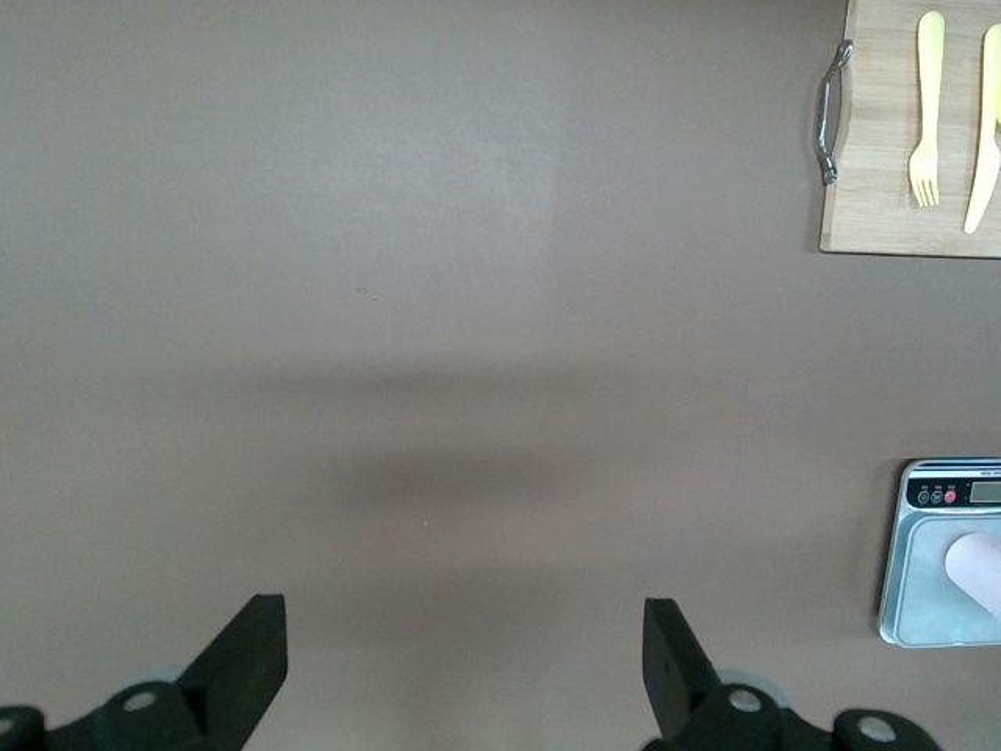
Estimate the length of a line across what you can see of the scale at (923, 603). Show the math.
Actual span: about 19.8 cm
Edges: (939, 459), (939, 646)
Span in pixels = 646 - 459 = 187 px
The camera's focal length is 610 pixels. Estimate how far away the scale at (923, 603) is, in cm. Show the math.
Depth = focal length * actual span / span in pixels = 610 * 19.8 / 187 = 64.6 cm
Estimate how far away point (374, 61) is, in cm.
49.1
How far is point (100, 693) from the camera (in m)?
0.573
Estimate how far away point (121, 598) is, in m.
0.557
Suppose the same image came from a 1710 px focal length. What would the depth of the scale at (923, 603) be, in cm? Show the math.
Depth = focal length * actual span / span in pixels = 1710 * 19.8 / 187 = 181.1 cm
